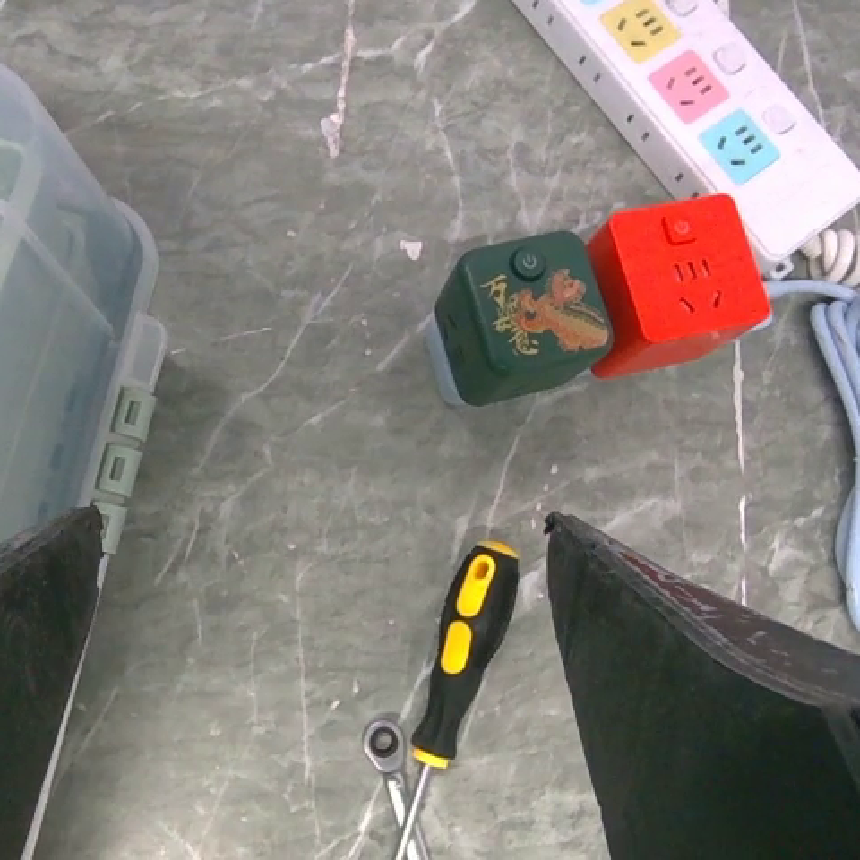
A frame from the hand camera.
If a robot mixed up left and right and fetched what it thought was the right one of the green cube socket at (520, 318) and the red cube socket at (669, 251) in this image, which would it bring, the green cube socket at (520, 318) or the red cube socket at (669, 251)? the green cube socket
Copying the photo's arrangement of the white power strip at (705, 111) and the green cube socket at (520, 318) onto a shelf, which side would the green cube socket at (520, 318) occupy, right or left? left
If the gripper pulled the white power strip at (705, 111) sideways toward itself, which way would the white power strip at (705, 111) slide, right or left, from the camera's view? left
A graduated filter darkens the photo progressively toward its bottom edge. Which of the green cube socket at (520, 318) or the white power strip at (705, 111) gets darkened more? the green cube socket
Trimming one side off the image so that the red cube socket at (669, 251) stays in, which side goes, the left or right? left
